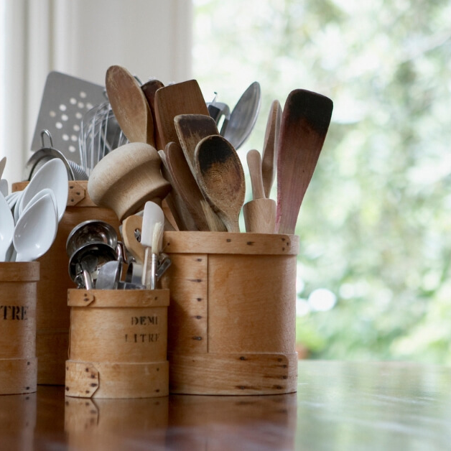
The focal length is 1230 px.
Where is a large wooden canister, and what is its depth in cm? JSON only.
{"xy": [61, 283], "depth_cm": 105.8}
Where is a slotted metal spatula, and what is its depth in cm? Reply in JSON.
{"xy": [65, 111], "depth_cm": 127.8}
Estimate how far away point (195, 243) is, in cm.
98.1
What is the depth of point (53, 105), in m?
1.27
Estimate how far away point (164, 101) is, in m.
1.03
